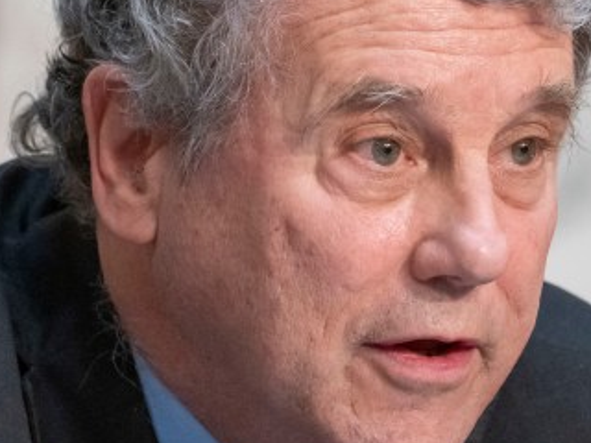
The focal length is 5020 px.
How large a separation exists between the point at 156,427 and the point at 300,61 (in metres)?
0.46

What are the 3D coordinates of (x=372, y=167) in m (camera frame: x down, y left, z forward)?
(-0.04, -0.06, 3.84)

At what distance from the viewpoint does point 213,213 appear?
398 cm

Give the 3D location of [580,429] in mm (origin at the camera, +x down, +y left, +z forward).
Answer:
(182, -249, 4382)

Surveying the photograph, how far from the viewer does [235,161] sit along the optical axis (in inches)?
155

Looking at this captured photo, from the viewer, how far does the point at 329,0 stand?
3852mm

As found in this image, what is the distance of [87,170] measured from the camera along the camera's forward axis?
4382 mm

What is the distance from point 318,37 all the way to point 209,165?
0.18 meters

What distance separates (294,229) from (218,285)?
0.50ft

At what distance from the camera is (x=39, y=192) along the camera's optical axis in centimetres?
462

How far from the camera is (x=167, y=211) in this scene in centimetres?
408

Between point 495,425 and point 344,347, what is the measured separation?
55 centimetres

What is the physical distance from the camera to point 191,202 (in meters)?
4.02

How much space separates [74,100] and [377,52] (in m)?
0.62

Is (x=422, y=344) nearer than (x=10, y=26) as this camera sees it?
Yes

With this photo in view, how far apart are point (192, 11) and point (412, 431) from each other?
378 mm

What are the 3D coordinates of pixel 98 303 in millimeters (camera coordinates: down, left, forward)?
(70, 168, 4299)

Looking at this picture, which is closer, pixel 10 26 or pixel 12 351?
pixel 12 351

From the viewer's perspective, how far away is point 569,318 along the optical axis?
15.1 feet

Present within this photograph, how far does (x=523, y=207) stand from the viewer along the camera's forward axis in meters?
3.96
